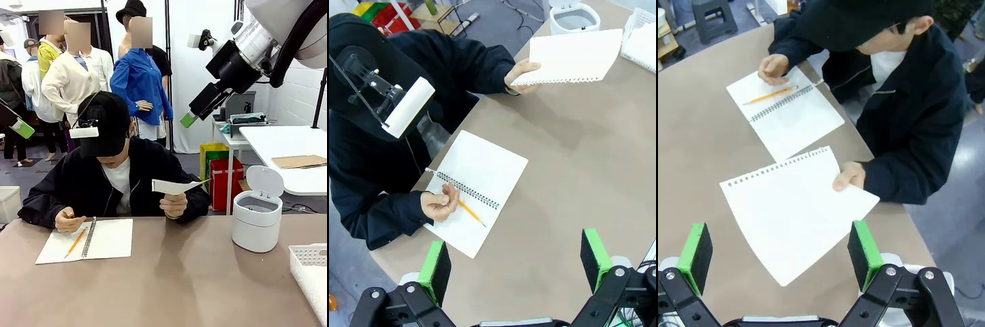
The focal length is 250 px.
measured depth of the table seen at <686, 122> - 25 in
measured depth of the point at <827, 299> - 19 in
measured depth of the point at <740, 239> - 21 in
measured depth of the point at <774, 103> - 27 in
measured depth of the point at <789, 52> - 25 in
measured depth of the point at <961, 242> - 55 in
